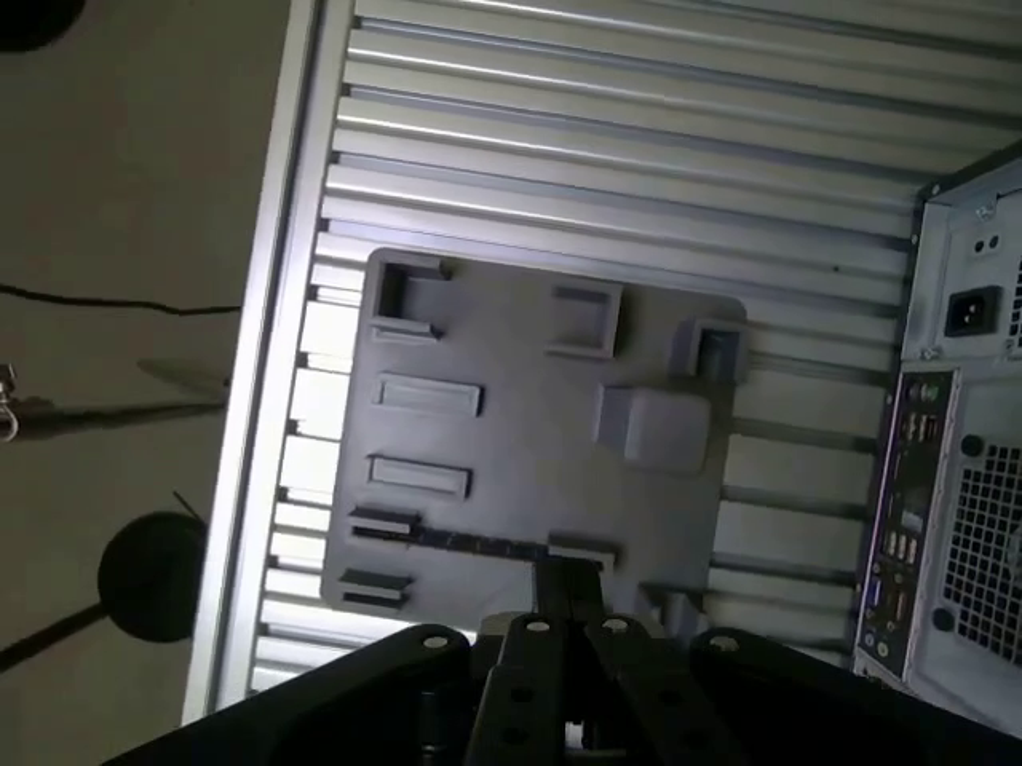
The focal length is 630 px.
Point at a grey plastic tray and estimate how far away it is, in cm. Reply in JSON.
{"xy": [540, 414], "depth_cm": 35.6}
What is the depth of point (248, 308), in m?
0.365
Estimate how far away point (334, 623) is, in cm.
36.5
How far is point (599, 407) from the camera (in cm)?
35.6
